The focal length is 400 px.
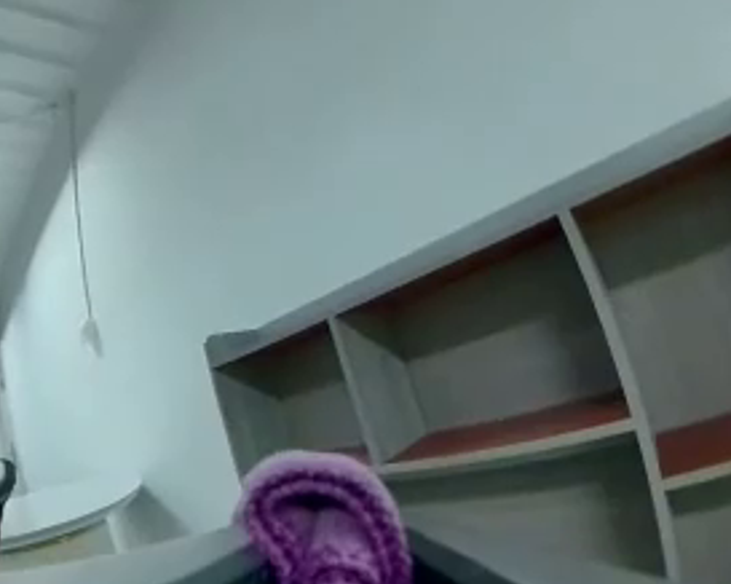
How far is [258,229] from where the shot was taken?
2.649 ft

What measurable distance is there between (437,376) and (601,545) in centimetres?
32.3

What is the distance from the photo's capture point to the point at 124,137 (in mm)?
1212

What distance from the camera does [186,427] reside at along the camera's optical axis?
100.6cm

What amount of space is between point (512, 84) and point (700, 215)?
0.959 feet

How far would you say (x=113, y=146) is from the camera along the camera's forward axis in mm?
1267

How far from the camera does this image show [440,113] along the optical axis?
0.57 m

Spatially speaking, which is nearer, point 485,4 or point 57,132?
point 485,4

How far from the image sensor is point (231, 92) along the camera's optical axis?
861 mm

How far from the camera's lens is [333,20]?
0.68 meters

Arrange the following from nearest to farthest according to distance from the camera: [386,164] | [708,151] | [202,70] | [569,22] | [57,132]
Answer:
[708,151]
[569,22]
[386,164]
[202,70]
[57,132]

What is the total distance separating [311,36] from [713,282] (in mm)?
774

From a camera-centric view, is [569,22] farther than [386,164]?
No

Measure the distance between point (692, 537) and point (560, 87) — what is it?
1.947ft

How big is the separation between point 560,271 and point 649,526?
341 mm

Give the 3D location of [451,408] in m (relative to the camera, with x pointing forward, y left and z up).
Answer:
(0.567, -0.125, -0.169)

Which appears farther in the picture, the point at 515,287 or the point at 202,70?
the point at 202,70

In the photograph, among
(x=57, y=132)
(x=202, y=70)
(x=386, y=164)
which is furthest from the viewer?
(x=57, y=132)

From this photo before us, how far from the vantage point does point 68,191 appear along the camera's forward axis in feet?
5.18

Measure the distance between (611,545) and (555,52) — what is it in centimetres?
65.0

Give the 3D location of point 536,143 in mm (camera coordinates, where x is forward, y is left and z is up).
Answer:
(490, -224, 195)

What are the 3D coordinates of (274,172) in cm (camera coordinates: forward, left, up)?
(77.7, 18.1, 23.8)

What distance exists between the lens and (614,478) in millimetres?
430
